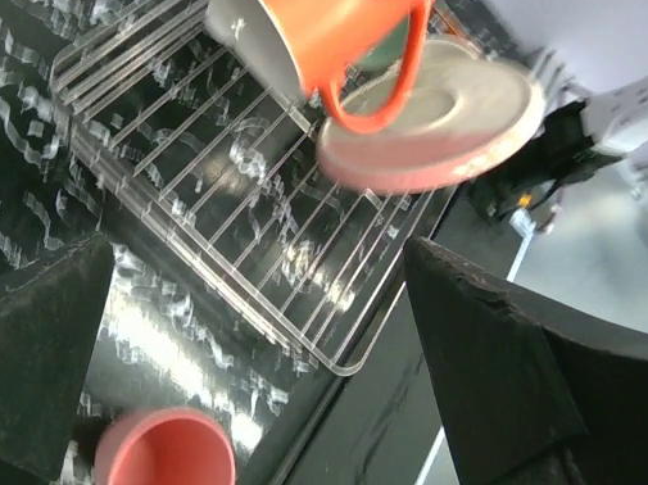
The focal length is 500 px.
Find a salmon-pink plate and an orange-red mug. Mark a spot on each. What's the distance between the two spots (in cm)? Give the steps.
Salmon-pink plate: at (474, 110), depth ~ 43.1 cm
Orange-red mug: at (291, 5), depth ~ 19.3 cm
Gap in the image plane ~ 17.0 cm
Depth gap = 43.1 - 19.3 = 23.8 cm
Straight-line distance = sqrt(gap in the image plane**2 + depth gap**2) = sqrt(17.0**2 + 23.8**2) = 29.2 cm
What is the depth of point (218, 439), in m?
0.316
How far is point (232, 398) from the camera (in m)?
0.433
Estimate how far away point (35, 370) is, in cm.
9.9
